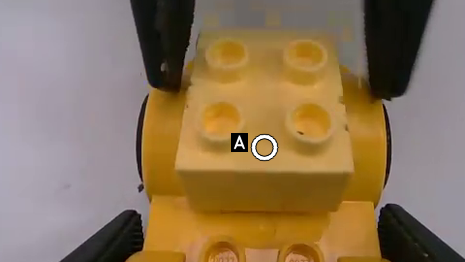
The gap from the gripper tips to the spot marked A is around 33mm.
